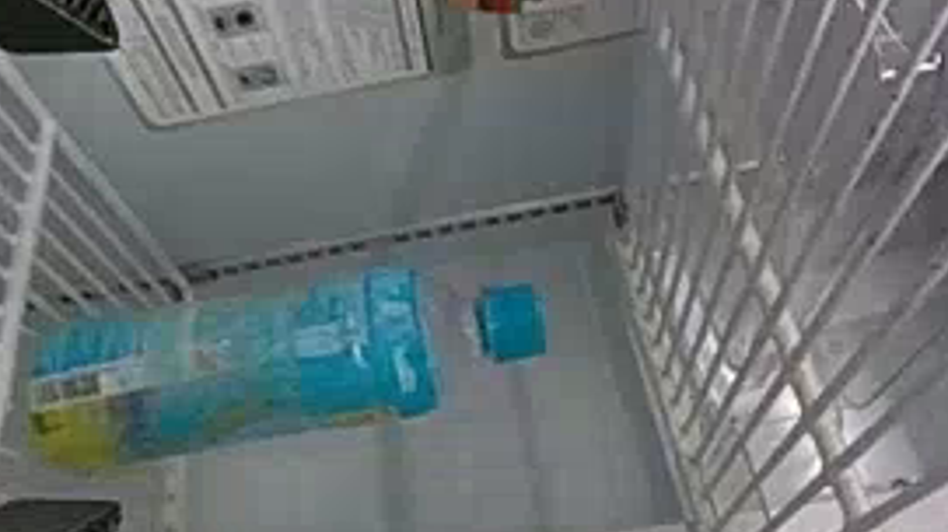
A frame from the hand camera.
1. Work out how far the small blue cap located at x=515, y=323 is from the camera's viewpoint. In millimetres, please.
290 millimetres.
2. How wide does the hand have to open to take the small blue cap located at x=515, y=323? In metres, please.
0.025 metres.
